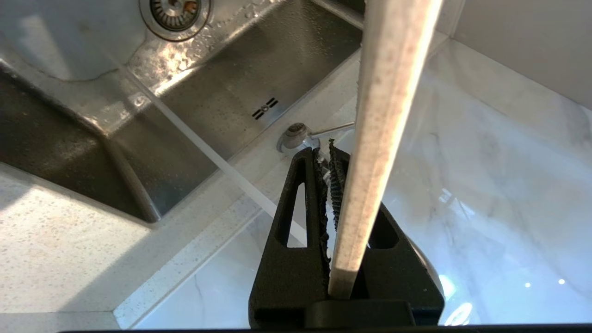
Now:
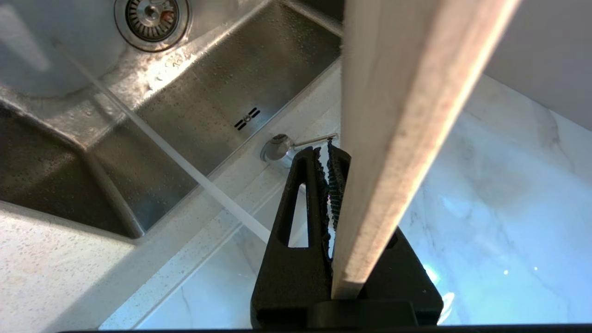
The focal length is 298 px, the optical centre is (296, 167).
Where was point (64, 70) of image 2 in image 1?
[90, 56]
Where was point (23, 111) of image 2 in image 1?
[49, 94]
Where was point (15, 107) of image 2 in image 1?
[40, 89]
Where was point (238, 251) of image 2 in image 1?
[252, 241]
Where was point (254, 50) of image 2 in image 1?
[273, 42]
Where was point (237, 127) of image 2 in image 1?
[254, 117]
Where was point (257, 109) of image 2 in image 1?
[275, 99]
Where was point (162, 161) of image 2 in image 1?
[180, 149]
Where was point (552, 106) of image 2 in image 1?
[585, 102]
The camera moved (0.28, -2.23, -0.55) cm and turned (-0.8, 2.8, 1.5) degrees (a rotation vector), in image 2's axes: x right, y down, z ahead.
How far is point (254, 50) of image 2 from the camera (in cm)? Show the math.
In image 1: (273, 42)
Lens distortion: small
Corrected for the turn = (273, 42) rotated by (0.8, -2.8, -1.5) degrees = (255, 37)
Parallax in y = 37 - 50 = -13 px
Pixels from centre = 37 - 167 = -130 px
Depth = (focal length * move down - pixels from centre * move ahead) / parallax = (298 * (-2.23) - (-130) * (-0.55)) / (-13) = (-664.54 - 71.5) / (-13) = -736.04 / (-13) = 56.6 cm
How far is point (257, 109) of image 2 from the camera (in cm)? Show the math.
In image 1: (275, 99)
Lens distortion: small
Corrected for the turn = (275, 99) rotated by (0.8, -2.8, -1.5) degrees = (258, 95)
Parallax in y = 95 - 109 = -14 px
Pixels from centre = 95 - 167 = -72 px
Depth = (focal length * move down - pixels from centre * move ahead) / parallax = (298 * (-2.23) - (-72) * (-0.55)) / (-14) = (-664.54 - 39.6) / (-14) = -704.14 / (-14) = 50.3 cm
